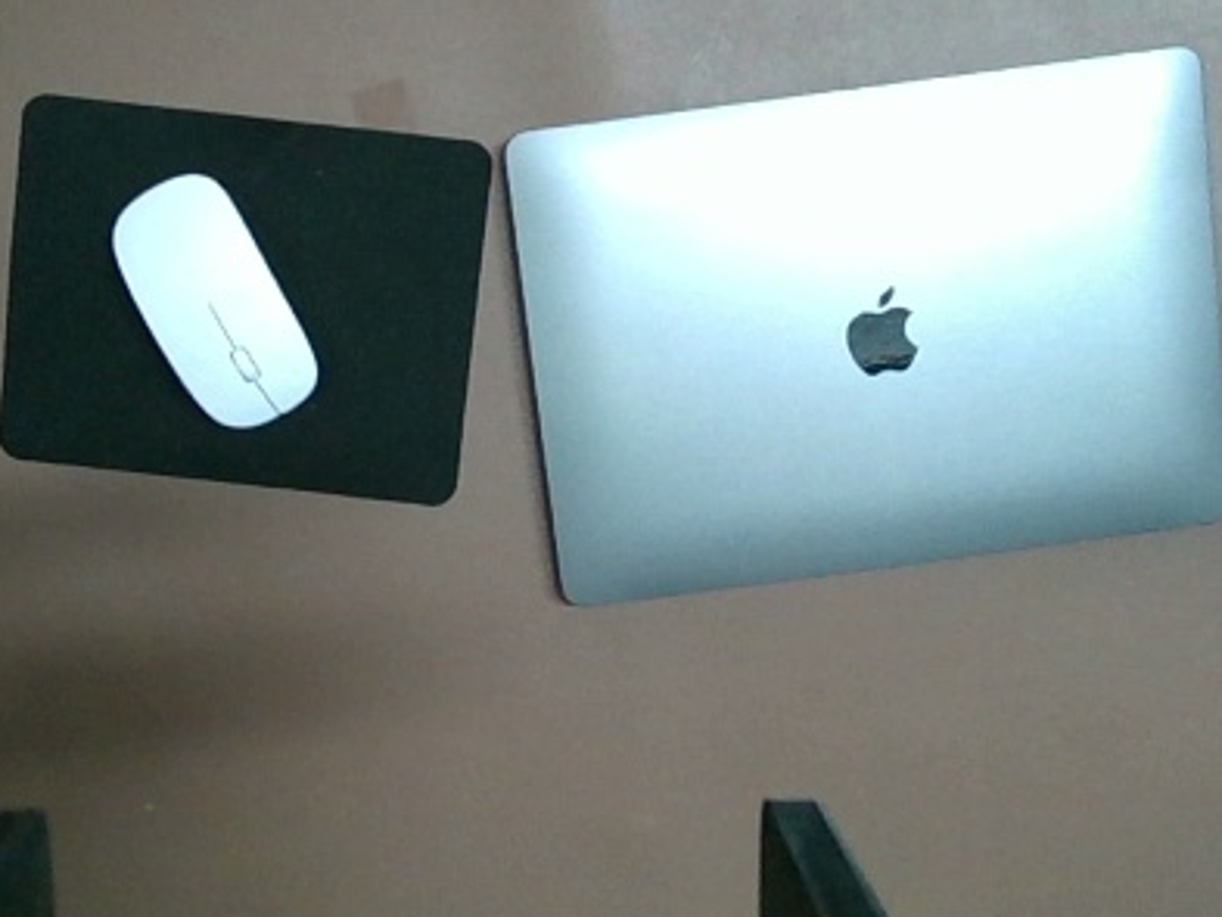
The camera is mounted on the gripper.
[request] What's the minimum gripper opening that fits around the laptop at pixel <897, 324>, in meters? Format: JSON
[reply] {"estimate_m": 0.208}
